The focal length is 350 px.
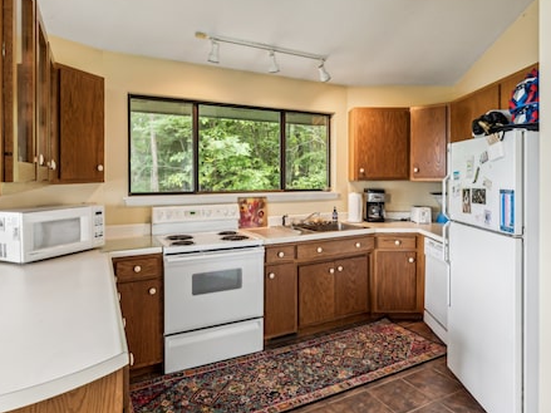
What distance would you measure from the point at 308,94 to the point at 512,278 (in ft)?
8.63

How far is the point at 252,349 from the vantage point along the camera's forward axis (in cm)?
279

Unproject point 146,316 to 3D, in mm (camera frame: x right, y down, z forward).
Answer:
(-878, 749, 2495)

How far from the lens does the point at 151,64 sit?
297 centimetres

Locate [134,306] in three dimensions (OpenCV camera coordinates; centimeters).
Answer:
(-94, 67, 246)

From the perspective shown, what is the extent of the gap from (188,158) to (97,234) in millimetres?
1081

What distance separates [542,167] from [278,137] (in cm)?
245

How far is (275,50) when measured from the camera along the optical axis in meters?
2.91

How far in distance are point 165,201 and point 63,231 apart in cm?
93

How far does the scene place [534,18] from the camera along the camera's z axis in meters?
2.51

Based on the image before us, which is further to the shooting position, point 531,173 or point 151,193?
point 151,193

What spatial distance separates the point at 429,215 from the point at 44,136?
3.42 metres

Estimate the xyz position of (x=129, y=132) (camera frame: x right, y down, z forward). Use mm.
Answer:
(-1219, -634, 2993)

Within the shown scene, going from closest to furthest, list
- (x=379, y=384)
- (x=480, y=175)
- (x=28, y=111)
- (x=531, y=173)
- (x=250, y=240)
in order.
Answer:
1. (x=28, y=111)
2. (x=531, y=173)
3. (x=480, y=175)
4. (x=379, y=384)
5. (x=250, y=240)

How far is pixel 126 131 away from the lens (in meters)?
2.93

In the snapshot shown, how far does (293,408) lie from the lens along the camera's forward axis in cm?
215

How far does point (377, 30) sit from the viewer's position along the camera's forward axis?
8.95ft

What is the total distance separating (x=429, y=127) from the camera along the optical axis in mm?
3452

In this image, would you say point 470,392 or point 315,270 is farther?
point 315,270

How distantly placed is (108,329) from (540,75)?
2.02 m

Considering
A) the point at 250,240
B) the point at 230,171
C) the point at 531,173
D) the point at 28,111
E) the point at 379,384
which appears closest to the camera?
the point at 28,111

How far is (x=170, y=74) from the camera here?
3.05 metres

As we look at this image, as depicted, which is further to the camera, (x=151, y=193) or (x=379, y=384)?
(x=151, y=193)
